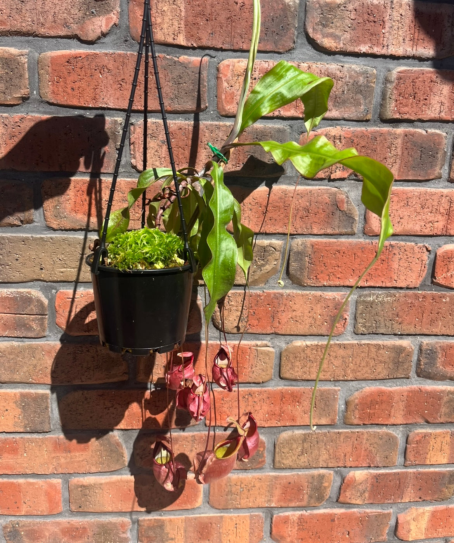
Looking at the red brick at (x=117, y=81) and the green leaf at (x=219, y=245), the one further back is the red brick.
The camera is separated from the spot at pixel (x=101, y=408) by 96.8 centimetres.
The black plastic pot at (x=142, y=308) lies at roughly 75.1 centimetres from the camera.
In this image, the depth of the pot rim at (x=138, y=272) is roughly 72.8 centimetres.
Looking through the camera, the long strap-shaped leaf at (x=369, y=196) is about 68.4 centimetres away.
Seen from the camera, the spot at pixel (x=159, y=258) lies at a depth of 74.7 centimetres.
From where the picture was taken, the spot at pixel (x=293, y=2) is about 87.4 centimetres away.
